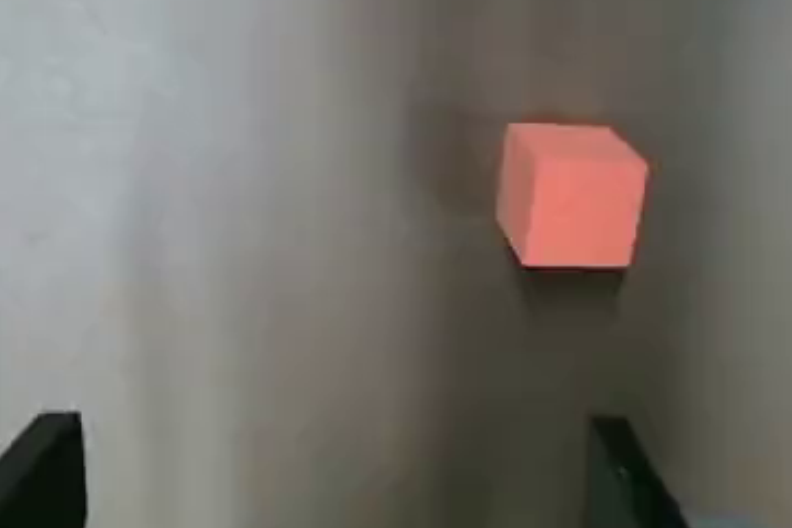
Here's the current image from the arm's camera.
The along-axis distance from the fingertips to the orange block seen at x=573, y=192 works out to 28.6 cm.
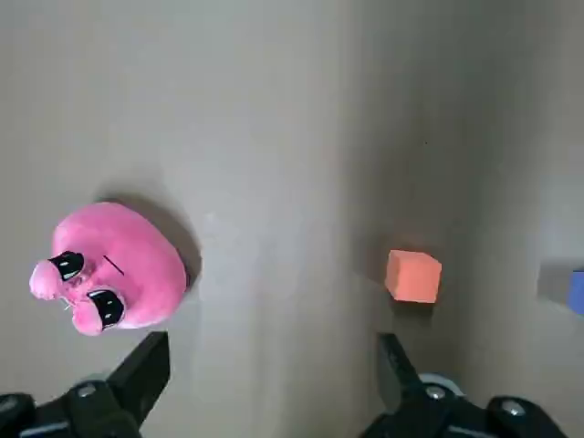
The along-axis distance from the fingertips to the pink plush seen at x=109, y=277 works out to 26.8 cm.
